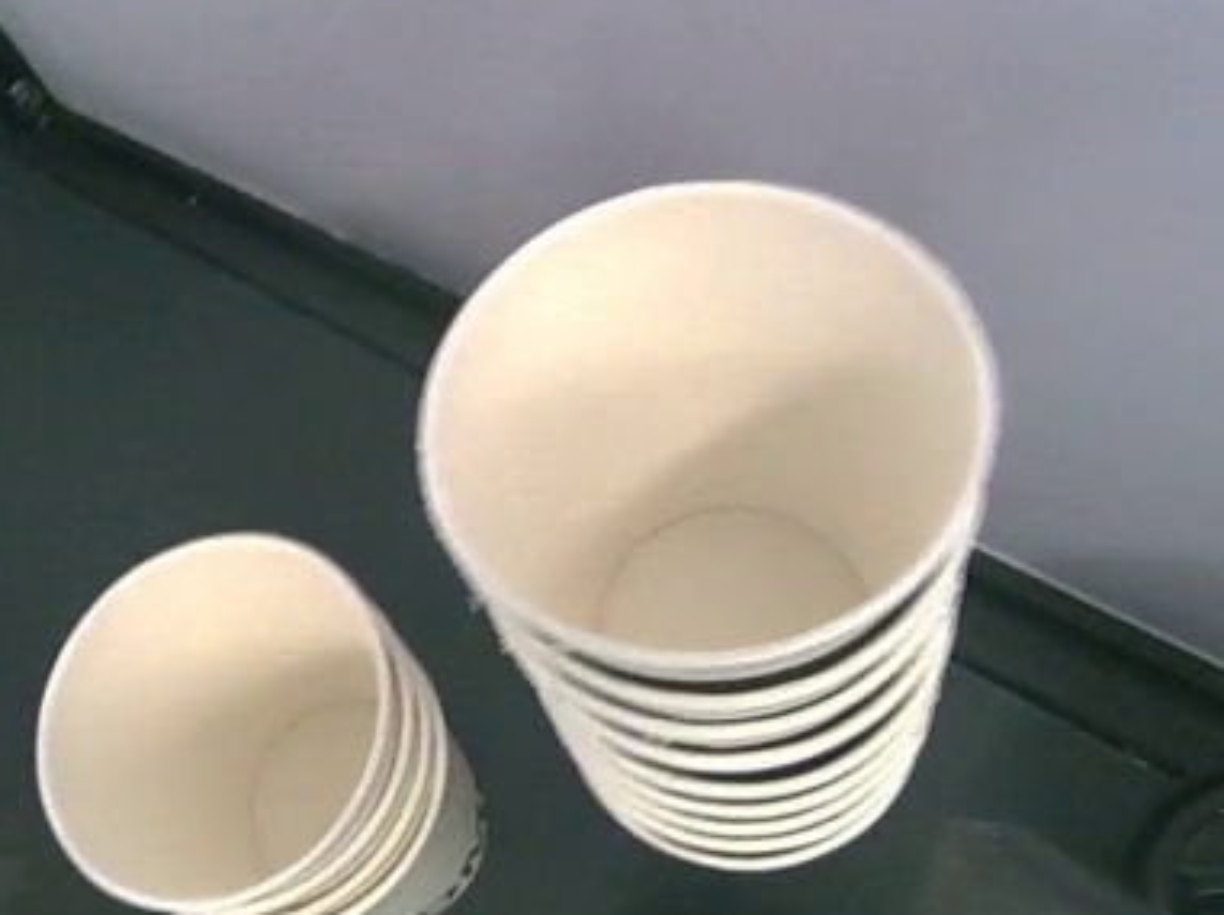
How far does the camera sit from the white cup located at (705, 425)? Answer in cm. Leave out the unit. 26.8
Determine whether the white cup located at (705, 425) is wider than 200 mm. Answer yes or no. No
